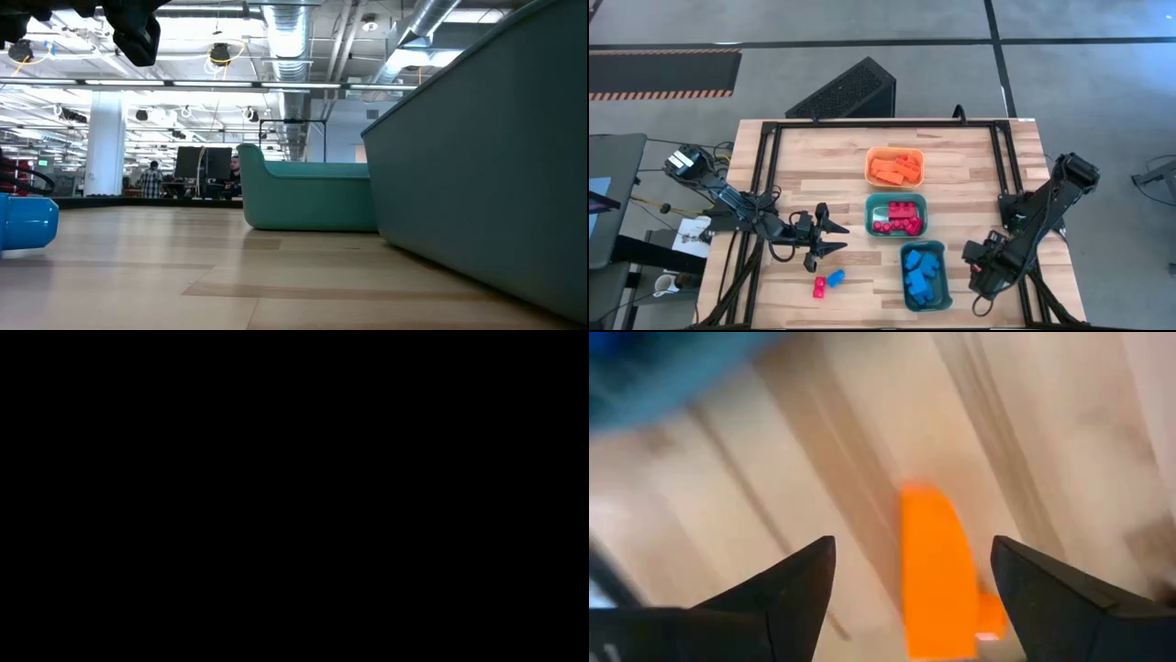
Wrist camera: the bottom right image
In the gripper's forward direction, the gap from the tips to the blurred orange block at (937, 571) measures 0.046 m.
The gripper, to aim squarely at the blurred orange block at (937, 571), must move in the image down.
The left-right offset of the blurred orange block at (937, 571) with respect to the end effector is 0.018 m right.
